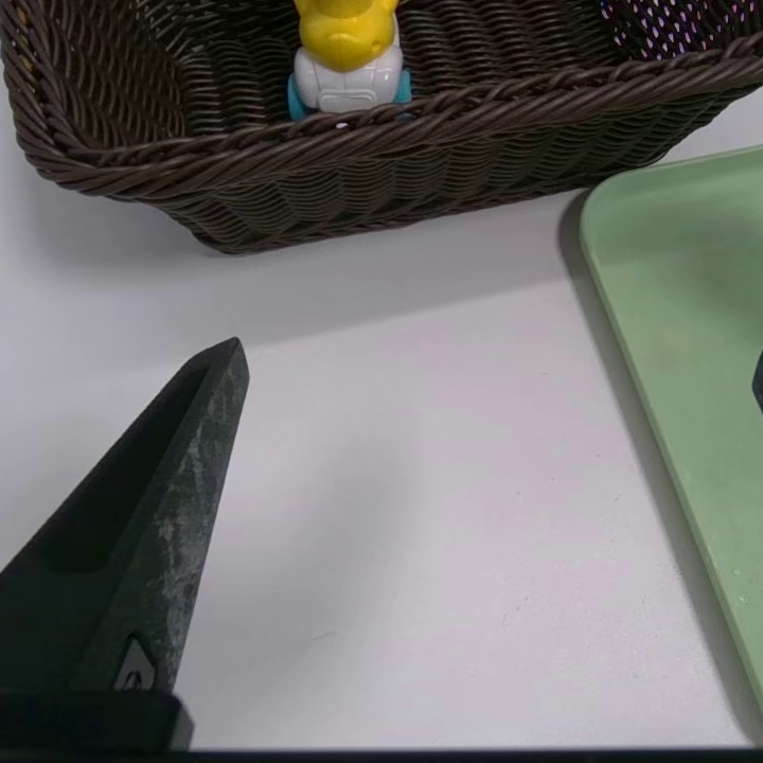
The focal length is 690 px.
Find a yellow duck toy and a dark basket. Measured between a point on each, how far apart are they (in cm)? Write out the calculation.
Yellow duck toy: at (350, 75), depth ≈ 30.2 cm
Dark basket: at (567, 86), depth ≈ 23.7 cm
Offset in the image plane ≈ 9.1 cm
Depth offset = 30.2 − 23.7 = 6.5 cm
Total distance = √(offset in the image plane² + depth offset²) = √(9.1² + 6.5²) = 11.2 cm
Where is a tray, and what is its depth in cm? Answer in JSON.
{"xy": [741, 240], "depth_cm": 32.2}
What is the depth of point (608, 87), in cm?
23.5
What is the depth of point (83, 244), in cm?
32.7
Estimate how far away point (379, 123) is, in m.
0.230
